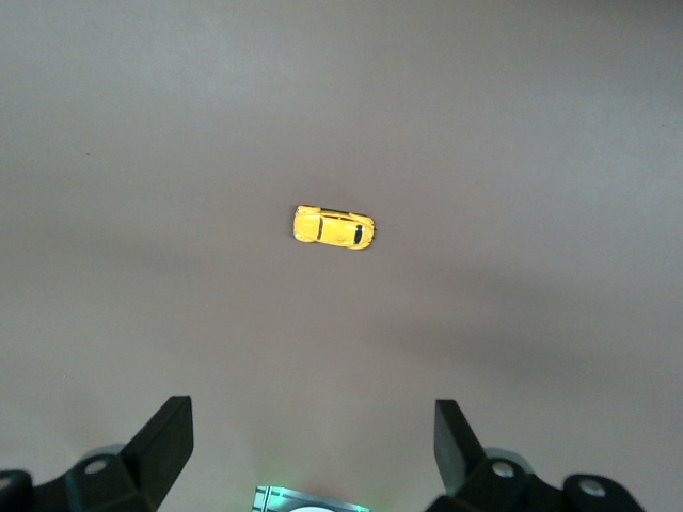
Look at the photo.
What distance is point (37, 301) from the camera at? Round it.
0.62 m, roughly.

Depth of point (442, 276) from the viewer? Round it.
I'd estimate 0.58 m.

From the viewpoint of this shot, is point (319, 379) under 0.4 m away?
no

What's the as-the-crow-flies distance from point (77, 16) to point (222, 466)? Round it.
I'd say 0.68 m.

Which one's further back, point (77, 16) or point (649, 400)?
It's point (649, 400).

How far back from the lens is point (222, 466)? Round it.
0.68 m, roughly.

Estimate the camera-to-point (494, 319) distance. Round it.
It's 0.59 m away.

